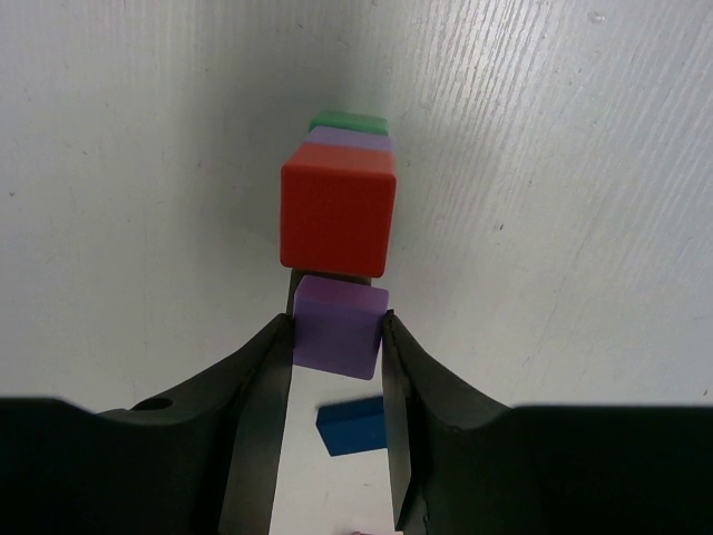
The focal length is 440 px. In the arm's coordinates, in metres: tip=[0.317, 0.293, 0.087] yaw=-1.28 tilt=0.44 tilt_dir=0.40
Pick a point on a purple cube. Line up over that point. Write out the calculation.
Purple cube: at (340, 328)
Spot straight below the gripper: (338, 322)
Offset right in the image ≈ 0.002 m
Offset up in the image ≈ 0.002 m
Image right, in the arm's axes = (cos(yaw), sin(yaw)) = (cos(-1.28), sin(-1.28)) = (0.287, -0.958)
Image up, in the arm's axes = (-sin(yaw), cos(yaw)) = (0.958, 0.287)
Move = offset right × image right + offset up × image up = 0.002 × (0.287, -0.958) + 0.002 × (0.958, 0.287) = (0.002, -0.001) m
Goal = tip + move = (0.317, 0.293) + (0.002, -0.001) = (0.319, 0.292) m
Distance to move = √(0.002² + (-0.001)²) = 0.002 m
Lined up before moving (within 0.02 m)? 0.002 < 0.02, so yes
